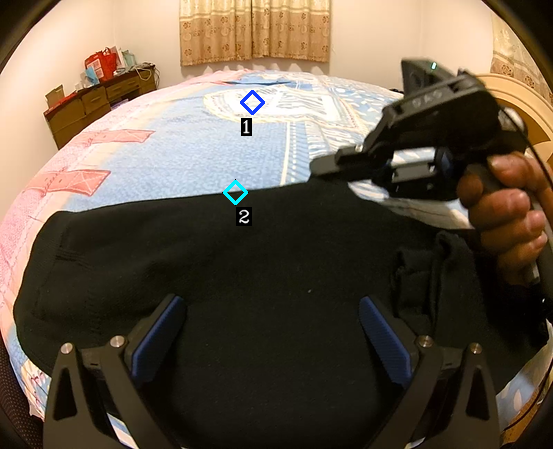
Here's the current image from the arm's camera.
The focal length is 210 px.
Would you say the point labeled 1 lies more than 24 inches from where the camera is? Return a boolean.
false
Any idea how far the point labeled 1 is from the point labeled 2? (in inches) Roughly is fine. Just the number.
13
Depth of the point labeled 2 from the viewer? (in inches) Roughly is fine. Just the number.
5
